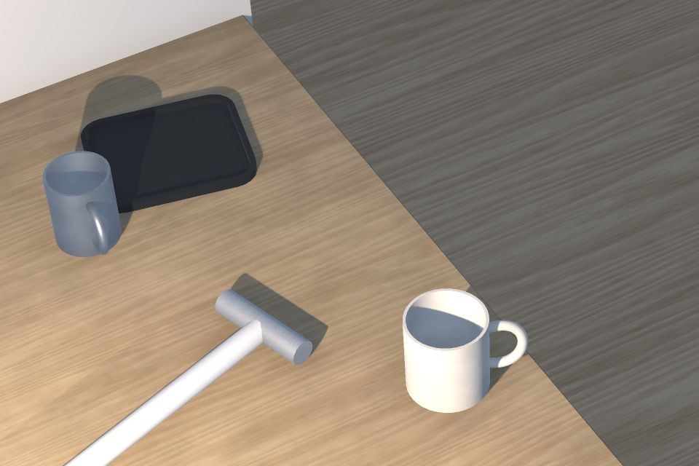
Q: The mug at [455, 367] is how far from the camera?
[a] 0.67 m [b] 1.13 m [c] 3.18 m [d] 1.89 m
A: [d]
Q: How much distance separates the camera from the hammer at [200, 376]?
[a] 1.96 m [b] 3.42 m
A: [a]
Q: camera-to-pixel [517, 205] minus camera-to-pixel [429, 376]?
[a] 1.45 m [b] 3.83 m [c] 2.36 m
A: [a]
